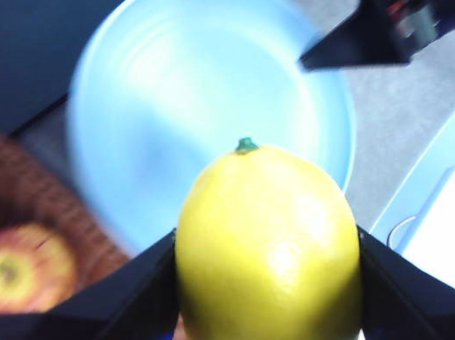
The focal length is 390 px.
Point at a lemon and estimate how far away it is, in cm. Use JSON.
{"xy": [267, 245], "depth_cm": 9.2}
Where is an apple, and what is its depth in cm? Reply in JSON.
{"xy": [29, 261], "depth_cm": 25.9}
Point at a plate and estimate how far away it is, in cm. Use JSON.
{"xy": [189, 70], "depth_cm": 28.7}
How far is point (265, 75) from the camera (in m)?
0.300
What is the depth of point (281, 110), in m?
0.305
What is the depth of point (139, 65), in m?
0.273
